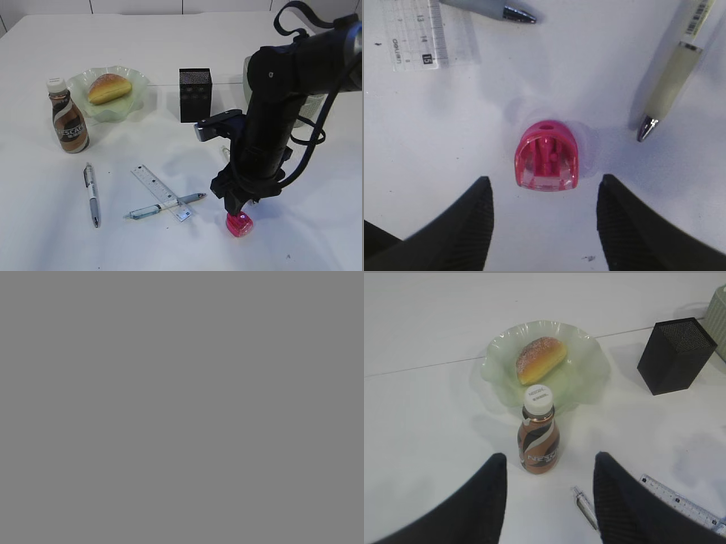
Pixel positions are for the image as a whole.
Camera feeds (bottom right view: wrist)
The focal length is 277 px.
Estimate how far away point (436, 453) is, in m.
0.433
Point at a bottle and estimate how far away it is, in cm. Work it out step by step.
Location: (538, 437)
Endpoints: (519, 429), (558, 429)
Apparent span = 558 - 519 = 39 px
Physical span ~ 5.0 cm
Depth = focal length * physical span / apparent span = 277 * 5.0 / 39 = 35.5 cm
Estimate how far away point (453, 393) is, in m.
0.502
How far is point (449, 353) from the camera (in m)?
0.559
